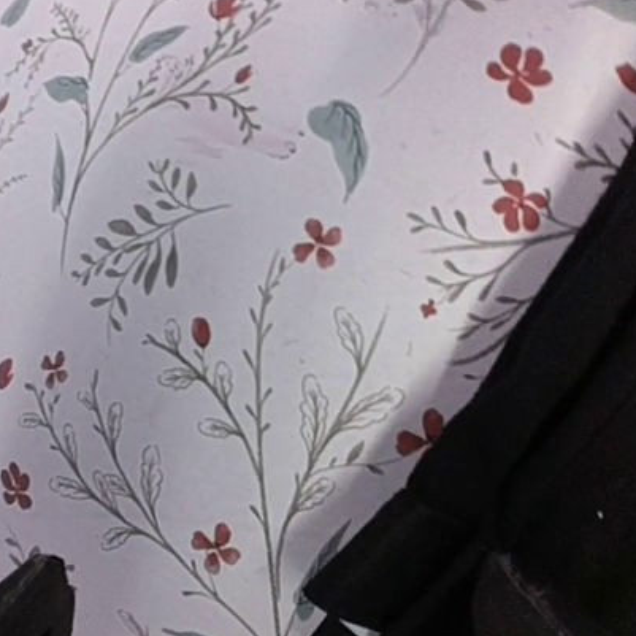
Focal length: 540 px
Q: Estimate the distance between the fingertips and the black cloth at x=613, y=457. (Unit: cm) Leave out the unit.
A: 7.0
